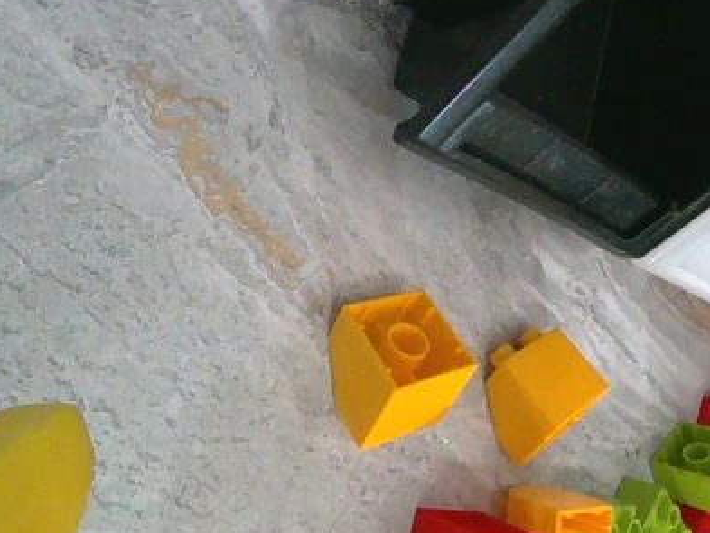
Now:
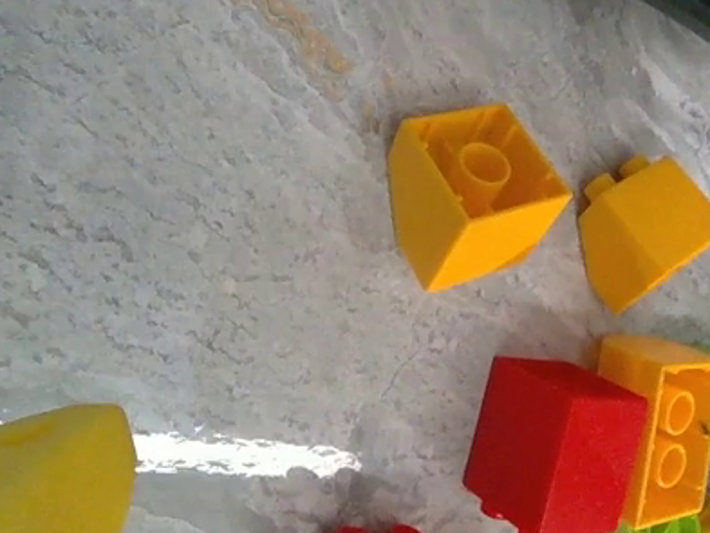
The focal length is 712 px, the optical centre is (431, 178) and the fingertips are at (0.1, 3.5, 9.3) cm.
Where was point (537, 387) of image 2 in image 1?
out of view
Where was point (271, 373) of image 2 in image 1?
[227, 526]
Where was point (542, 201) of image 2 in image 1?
[455, 369]
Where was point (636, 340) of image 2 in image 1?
[538, 489]
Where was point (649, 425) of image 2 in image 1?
out of view
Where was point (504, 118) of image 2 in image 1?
[423, 301]
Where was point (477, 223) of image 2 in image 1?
[403, 389]
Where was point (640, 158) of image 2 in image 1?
[534, 329]
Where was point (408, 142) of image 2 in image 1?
[346, 323]
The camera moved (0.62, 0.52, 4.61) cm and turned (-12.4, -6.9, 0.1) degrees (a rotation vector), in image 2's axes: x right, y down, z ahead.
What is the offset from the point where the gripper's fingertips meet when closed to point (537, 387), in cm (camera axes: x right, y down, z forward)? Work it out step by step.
Match in image 1: out of view, so can't triangulate
Estimated depth ~ 18.8 cm
Right of the camera = (x - centre x) * depth / focal length = (537 - 431) * 18.8 / 712 = 2.8 cm
Down from the camera = (y - centre y) * depth / focal length = (387 - 178) * 18.8 / 712 = 5.5 cm
From the fingertips = (right, down, depth) - fingertips = (2.8, 5.5, 18.8) - (0.1, 3.5, 9.3) = (2.7, 2.0, 9.5) cm
Would the fingertips close on that exact spot? no
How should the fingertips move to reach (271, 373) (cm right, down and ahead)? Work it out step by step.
Match in image 1: (227, 526)
Lens distortion: small
With the camera's turn undone = (227, 526) rotated by (12.4, 6.9, -0.1) degrees = (329, 345)
Shift in x = 329 - 271 = 58 px
Pixels from centre = 329 - 431 = -102 px
Depth = (focal length * move right - pixels from centre * move ahead) / shift = (712 * 0.62 - (-102) * 4.61) / 58 = (441.44 - (-470.22)) / 58 = 911.66 / 58 = 15.7 cm
Right of the camera = (x - centre x) * depth / focal length = (271 - 431) * 15.7 / 712 = -3.5 cm
Down from the camera = (y - centre y) * depth / focal length = (373 - 178) * 15.7 / 712 = 4.3 cm
From the fingertips = (right, down, depth) - fingertips = (-3.5, 4.3, 15.7) - (0.1, 3.5, 9.3) = (-3.6, 0.8, 6.4) cm
Would the fingertips close on that exact spot? no
